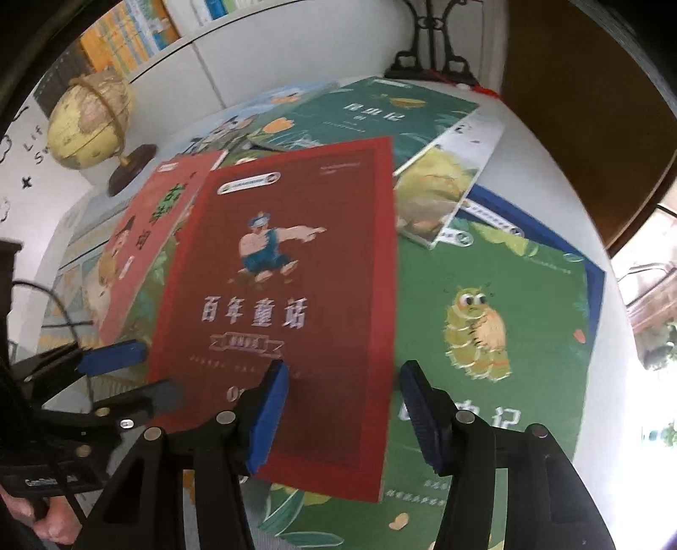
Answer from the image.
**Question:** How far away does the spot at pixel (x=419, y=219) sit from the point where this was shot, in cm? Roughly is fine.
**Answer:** I'd say 15 centimetres.

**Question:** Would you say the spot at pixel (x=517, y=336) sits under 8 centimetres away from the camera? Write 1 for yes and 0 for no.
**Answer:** 0

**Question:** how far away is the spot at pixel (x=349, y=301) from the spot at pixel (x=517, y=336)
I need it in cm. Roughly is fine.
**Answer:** approx 10 centimetres

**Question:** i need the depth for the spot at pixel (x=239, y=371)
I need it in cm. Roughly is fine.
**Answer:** It's about 13 centimetres away.

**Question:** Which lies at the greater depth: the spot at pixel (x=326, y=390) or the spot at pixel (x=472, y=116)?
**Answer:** That would be the spot at pixel (x=472, y=116).

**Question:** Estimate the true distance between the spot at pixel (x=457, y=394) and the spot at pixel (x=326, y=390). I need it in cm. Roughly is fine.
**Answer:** The distance is about 7 centimetres.

